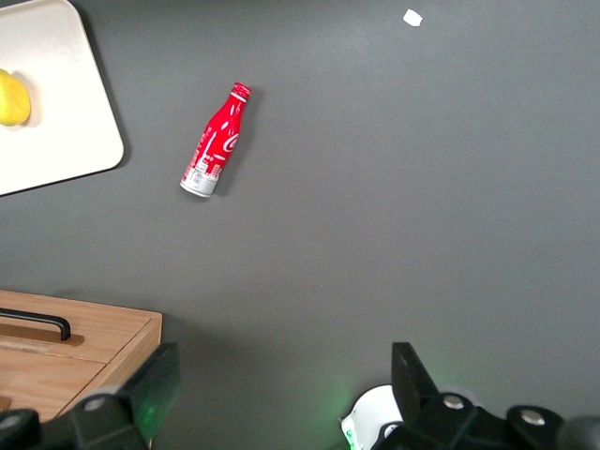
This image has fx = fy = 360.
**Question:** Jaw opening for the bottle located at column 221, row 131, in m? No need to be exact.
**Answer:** Best guess: 0.05m.

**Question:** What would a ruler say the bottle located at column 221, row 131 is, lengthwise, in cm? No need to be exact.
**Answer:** Looks like 19cm.

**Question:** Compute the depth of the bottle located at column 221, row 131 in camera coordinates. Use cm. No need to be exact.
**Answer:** I'd estimate 55cm.

